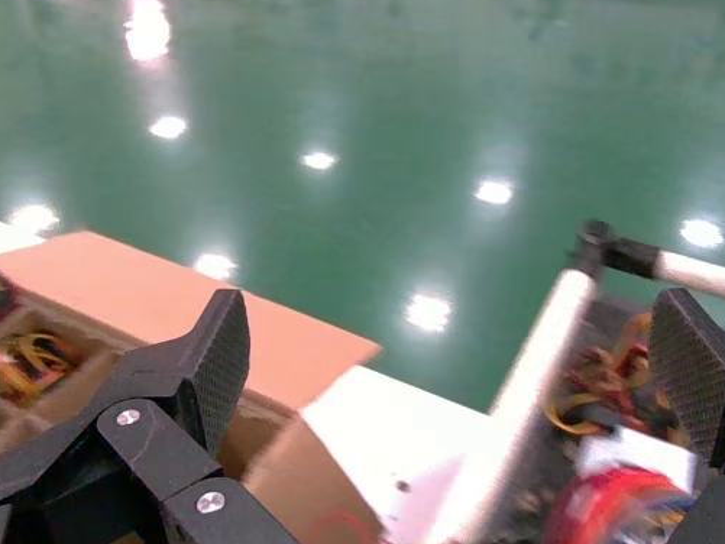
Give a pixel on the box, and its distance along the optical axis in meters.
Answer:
[119,297], 0.584 meters

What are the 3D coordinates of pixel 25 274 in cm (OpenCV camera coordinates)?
(-31.6, 0.2, 61.3)

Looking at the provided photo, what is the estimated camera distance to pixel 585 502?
0.20 meters

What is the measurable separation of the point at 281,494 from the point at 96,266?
32.8 centimetres

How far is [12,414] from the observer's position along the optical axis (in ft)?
1.60

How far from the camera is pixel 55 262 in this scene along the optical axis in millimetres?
636

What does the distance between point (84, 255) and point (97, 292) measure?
8.3 cm

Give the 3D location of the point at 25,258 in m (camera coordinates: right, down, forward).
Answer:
(-0.329, -0.013, 0.640)

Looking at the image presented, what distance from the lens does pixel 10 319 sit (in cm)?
56.2

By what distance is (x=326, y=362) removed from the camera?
0.52m

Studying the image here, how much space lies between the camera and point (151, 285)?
1.980 ft

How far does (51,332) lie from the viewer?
0.58 metres

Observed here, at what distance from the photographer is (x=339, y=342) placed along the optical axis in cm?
54.5
